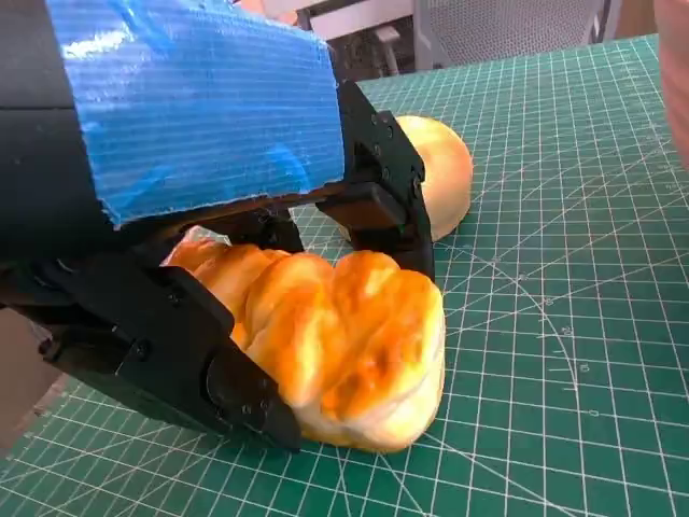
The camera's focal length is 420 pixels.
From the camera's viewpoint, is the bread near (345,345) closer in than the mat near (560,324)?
Yes.
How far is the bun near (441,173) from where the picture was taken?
Roughly 7.5 inches.
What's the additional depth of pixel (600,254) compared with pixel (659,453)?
Roughly 2.4 inches.
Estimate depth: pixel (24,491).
Roughly 6.2 inches.
